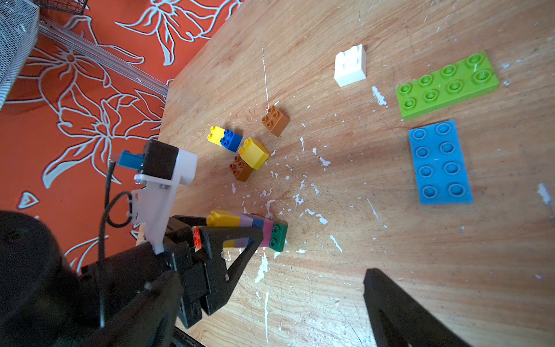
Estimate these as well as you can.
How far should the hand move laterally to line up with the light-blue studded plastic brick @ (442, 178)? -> 137 mm to the right
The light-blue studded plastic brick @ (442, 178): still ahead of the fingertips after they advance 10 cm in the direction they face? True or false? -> false
